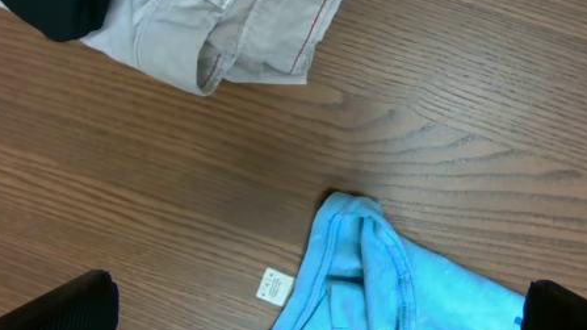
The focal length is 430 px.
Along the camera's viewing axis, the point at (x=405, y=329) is 31 cm out.
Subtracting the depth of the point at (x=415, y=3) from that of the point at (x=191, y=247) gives 5 cm.
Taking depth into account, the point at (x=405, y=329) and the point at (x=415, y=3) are 24 cm apart.
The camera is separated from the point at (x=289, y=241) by 33 cm.
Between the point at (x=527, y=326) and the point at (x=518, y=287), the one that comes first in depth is the point at (x=527, y=326).
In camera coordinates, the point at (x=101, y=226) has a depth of 35 cm.
